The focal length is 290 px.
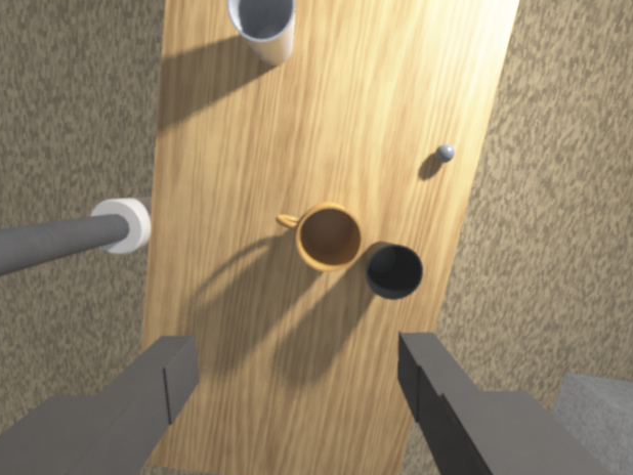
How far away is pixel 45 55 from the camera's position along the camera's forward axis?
130.7 cm

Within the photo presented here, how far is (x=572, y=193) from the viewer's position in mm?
1395

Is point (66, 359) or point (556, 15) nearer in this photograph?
point (556, 15)

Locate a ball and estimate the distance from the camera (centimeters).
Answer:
(445, 153), 43.2 centimeters

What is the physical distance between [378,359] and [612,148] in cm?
164.5

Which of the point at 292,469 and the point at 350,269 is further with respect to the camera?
the point at 292,469

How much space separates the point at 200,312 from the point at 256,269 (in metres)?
0.128

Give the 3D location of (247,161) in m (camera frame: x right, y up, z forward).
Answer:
(-0.111, 0.122, 0.463)

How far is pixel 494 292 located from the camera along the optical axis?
58.28 inches

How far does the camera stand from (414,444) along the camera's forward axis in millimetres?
1634

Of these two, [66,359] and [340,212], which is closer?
[340,212]

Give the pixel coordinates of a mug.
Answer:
[326, 236]

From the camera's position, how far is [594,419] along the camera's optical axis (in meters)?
1.370

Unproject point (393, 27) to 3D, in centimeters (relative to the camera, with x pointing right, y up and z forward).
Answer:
(11.4, 31.1, 42.9)

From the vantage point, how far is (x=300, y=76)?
1.448ft

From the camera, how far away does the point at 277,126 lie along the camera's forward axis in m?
0.454

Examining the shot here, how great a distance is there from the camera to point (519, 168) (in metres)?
1.376

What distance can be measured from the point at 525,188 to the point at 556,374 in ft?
3.330

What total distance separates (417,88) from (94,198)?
1573mm

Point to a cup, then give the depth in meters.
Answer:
(392, 270), 0.478 meters
